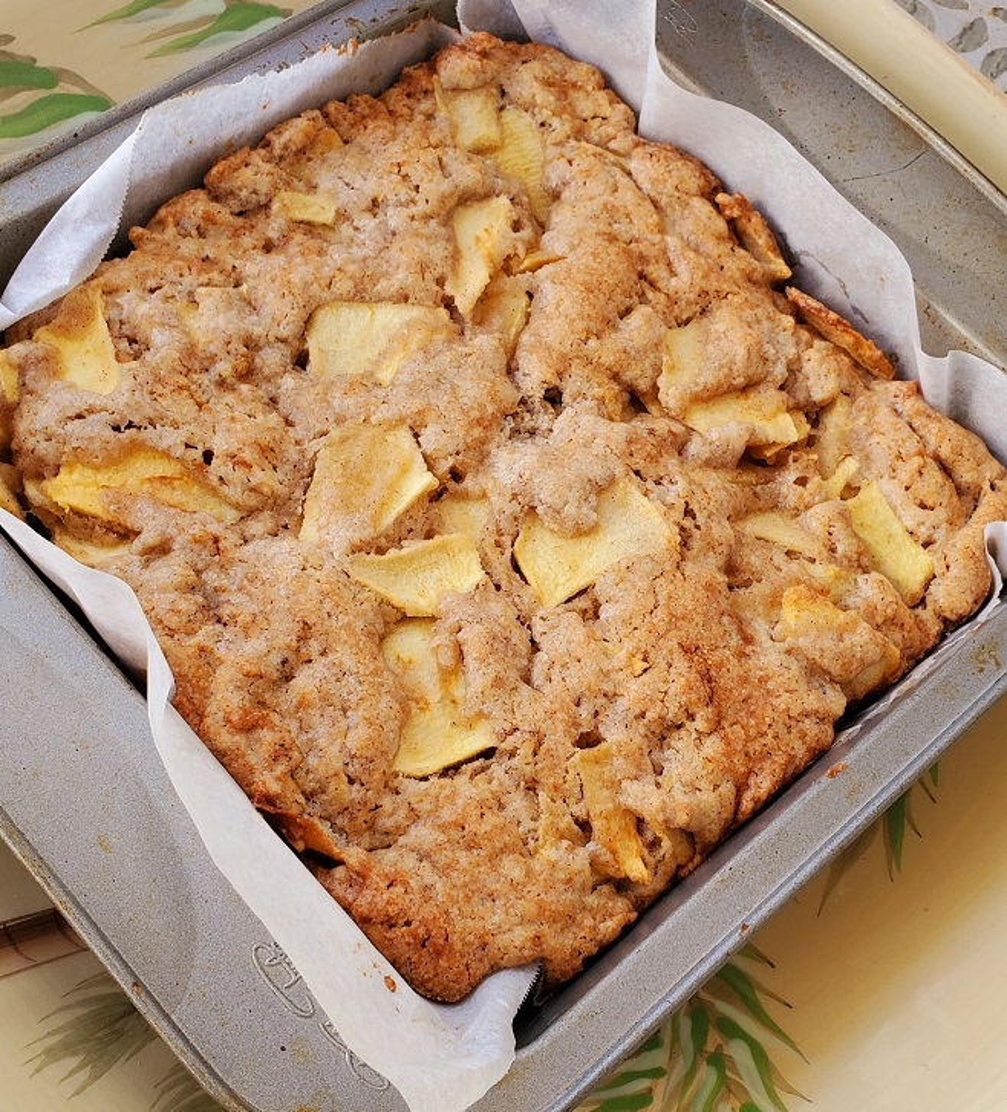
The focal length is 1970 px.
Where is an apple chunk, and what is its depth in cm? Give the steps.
Pixel: (135, 481)
Endpoints: (43, 484), (239, 510)
Span in pixels = √((239 - 43)² + (510 - 484)²) = 198 px
Real span ≈ 5.7 cm
Distance from the camera = focal length · real span / span in pixels = 1970 · 5.7 / 198 = 56.7 cm
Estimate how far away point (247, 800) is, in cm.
51.5
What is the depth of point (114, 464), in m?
0.567
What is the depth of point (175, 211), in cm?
61.9
